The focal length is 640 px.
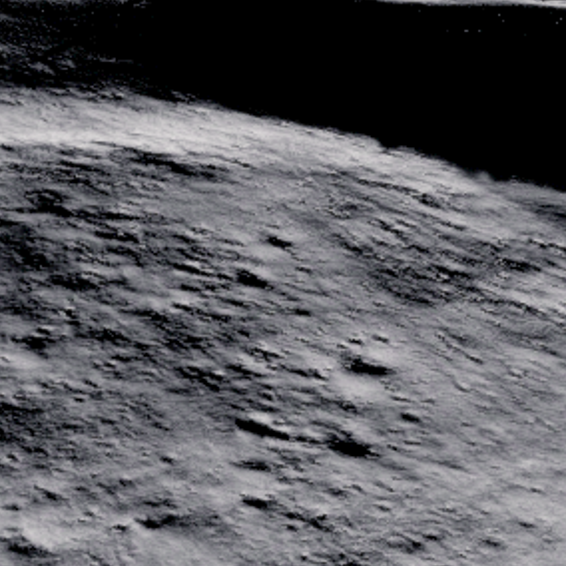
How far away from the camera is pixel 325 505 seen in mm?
13154

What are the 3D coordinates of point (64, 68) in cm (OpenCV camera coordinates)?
(-1447, -1494, 4741)

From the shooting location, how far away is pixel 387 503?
13.2 m

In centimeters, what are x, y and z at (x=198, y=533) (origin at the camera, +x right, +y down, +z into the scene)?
(-140, 456, 1261)

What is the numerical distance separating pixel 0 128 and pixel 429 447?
29777 mm

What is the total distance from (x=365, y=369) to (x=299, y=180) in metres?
14.5

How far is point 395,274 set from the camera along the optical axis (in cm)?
2216

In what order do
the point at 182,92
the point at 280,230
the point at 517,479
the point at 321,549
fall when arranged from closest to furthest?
the point at 321,549, the point at 517,479, the point at 280,230, the point at 182,92

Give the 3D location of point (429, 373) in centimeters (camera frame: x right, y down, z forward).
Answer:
(408, 248, 1717)

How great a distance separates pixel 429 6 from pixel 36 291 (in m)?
56.0

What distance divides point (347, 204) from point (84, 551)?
18.3 metres

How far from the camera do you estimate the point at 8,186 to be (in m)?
27.3

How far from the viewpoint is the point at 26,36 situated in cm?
5147

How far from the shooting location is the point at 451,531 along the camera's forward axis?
12458 mm

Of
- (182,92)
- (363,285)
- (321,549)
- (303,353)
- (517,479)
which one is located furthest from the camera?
(182,92)

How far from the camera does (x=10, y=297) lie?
65.5ft

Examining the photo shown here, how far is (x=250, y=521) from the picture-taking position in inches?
505

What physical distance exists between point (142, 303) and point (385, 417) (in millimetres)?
8168

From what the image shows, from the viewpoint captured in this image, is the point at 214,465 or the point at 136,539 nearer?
the point at 136,539

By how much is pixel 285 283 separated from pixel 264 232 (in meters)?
3.88

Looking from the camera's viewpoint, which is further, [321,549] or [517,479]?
[517,479]

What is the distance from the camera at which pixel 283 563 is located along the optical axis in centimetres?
1195

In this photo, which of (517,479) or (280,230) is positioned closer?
(517,479)
